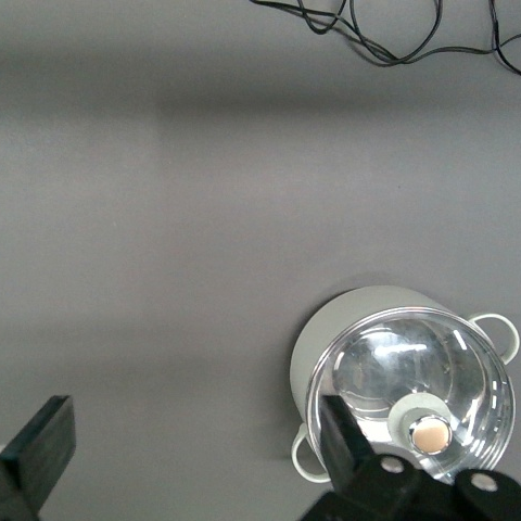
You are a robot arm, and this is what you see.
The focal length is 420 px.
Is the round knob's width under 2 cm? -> Nope
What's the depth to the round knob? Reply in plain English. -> It's 42.3 cm away.
